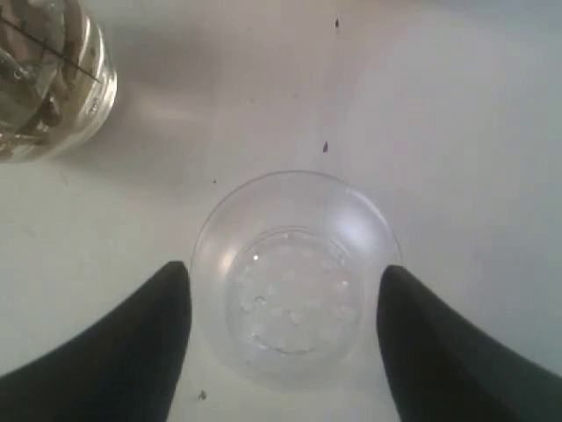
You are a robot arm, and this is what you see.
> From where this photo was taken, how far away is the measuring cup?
157 mm.
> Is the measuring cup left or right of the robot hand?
Left.
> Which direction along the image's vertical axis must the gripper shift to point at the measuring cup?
Up.
